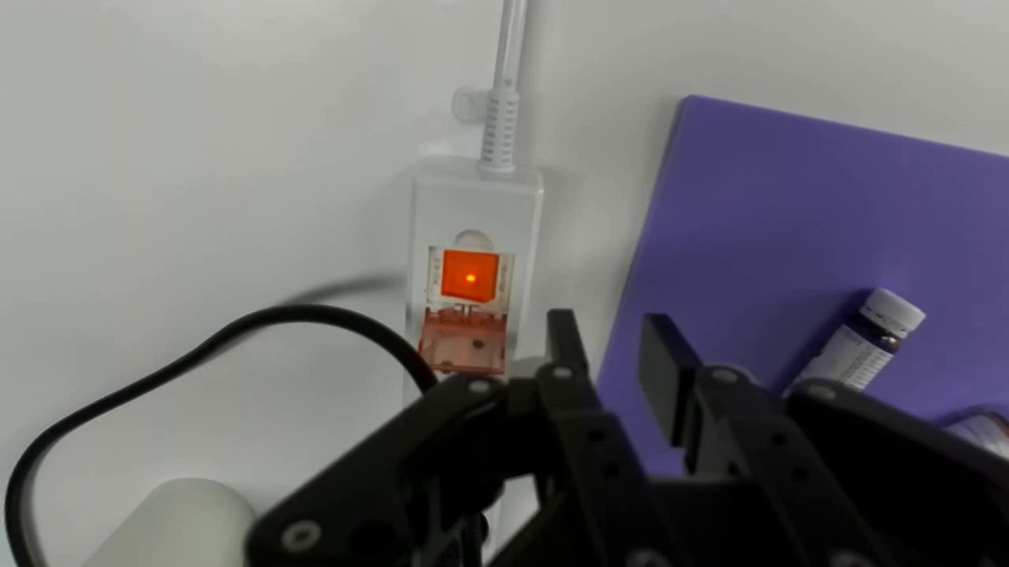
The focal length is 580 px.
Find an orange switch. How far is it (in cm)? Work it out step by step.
Location: (467, 268)
Opposite edges: (442, 273), (496, 279)
Size in pixels = √((496 - 442)² + (279 - 273)²) = 54 px
Actual size ≈ 2.1 cm
Depth = focal length · actual size / size in pixels = 580 · 2.1 / 54 = 22.6 cm
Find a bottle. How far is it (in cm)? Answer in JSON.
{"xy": [860, 349], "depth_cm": 26.2}
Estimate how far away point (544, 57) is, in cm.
22.8
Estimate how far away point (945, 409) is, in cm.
30.1
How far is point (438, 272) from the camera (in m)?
0.227
